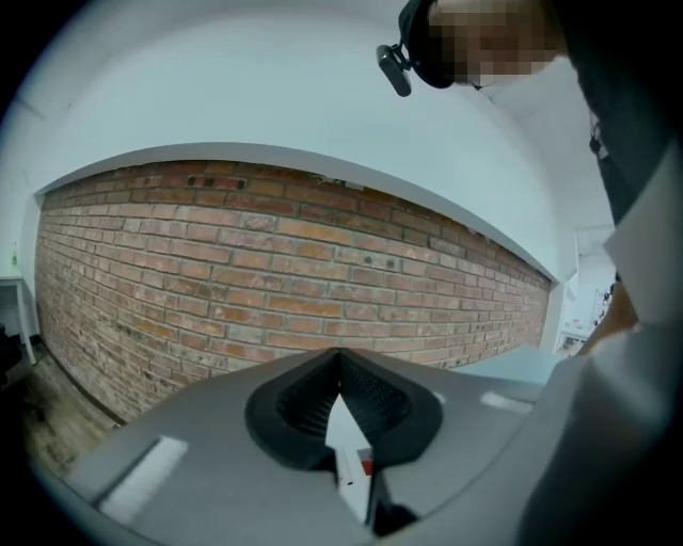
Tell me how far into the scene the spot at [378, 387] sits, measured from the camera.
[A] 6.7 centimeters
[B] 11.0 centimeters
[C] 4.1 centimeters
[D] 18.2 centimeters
[A] 6.7 centimeters

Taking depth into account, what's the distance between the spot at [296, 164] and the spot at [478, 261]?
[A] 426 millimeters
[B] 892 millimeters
[B] 892 millimeters

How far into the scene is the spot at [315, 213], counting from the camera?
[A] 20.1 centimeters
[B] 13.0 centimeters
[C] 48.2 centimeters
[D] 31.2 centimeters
[C] 48.2 centimeters

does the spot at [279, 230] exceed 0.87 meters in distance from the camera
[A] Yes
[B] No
[B] No

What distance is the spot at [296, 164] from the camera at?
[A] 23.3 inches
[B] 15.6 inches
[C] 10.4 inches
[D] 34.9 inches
[B] 15.6 inches

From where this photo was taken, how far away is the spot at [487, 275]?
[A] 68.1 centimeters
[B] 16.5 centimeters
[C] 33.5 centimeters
[A] 68.1 centimeters

